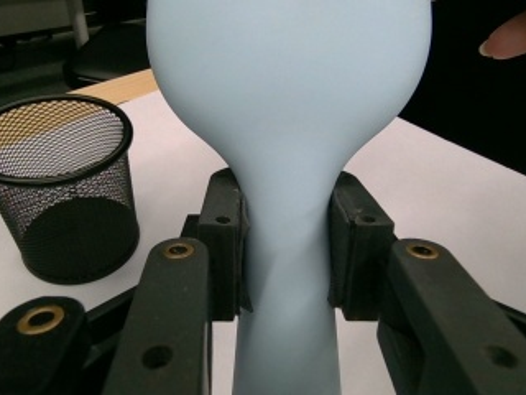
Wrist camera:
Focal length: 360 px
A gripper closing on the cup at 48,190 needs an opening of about 8.3 centimetres.
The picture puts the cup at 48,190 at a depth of 18.5 centimetres.
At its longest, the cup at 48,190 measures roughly 12.7 centimetres.
